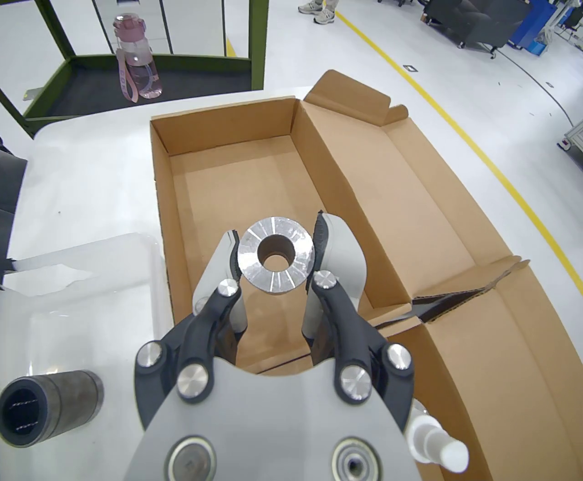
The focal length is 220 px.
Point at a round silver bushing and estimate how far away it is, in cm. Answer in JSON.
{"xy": [276, 232], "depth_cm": 11.5}
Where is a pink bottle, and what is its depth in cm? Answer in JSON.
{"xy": [134, 54], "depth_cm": 57.2}
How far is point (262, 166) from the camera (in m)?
0.343
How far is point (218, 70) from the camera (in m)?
0.760
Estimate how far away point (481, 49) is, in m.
2.426
